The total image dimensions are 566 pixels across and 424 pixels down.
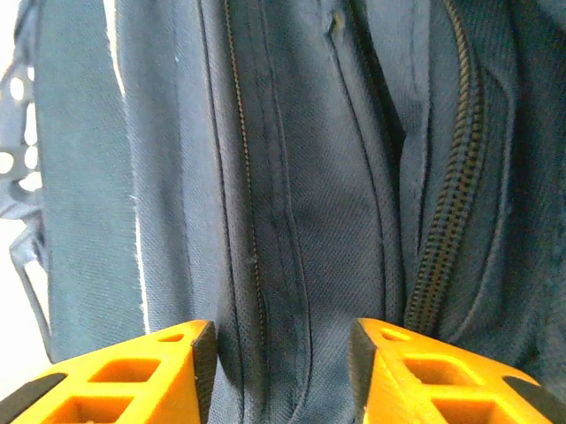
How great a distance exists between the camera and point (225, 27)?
8.8cm

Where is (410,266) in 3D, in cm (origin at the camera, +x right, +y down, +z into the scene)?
(3.4, 1.5, 9.3)

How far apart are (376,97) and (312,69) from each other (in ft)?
0.063

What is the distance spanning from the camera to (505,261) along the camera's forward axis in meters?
0.083

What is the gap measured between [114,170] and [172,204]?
1.63 inches

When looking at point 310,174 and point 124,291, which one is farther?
point 124,291

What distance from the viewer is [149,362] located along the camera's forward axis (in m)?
0.072

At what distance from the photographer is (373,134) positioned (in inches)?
3.58

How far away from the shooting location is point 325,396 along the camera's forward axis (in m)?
0.102

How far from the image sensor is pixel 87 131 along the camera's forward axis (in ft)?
0.486

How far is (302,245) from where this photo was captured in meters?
0.098

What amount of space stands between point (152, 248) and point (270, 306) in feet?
0.157

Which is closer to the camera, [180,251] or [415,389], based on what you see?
[415,389]

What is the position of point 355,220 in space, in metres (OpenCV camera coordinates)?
(0.020, 0.003, 0.095)

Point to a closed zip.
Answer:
(447, 222)

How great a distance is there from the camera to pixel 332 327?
0.098m

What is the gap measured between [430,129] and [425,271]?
3.4cm

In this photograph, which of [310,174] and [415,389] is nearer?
[415,389]
